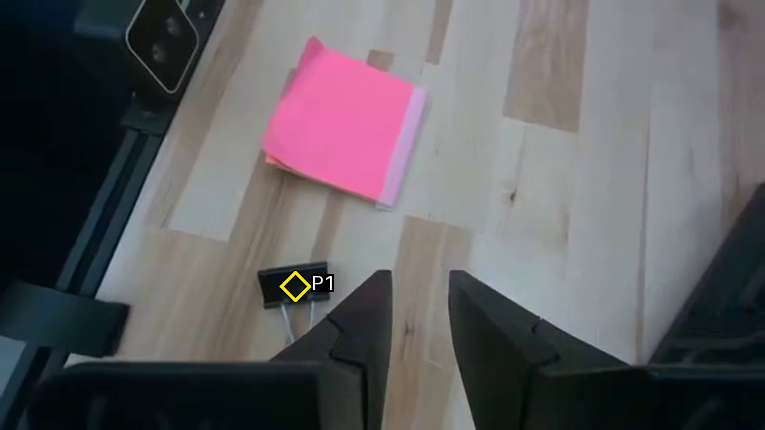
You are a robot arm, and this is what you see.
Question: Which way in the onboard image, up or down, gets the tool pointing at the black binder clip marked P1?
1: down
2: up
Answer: 1

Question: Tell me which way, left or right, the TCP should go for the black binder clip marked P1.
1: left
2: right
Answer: 1

